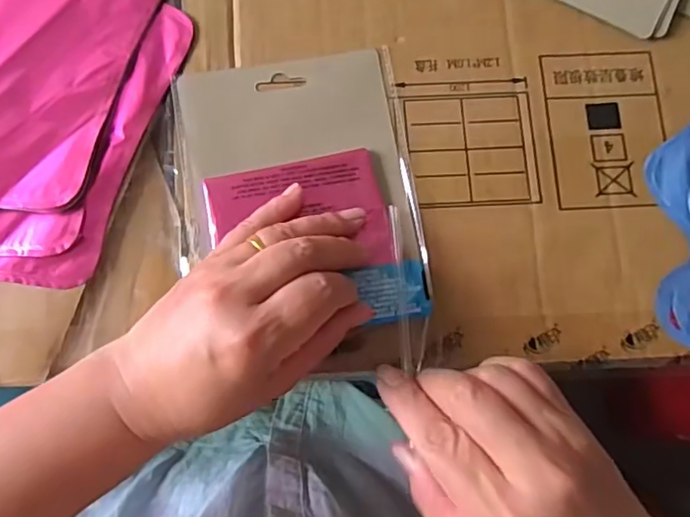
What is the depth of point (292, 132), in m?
0.297
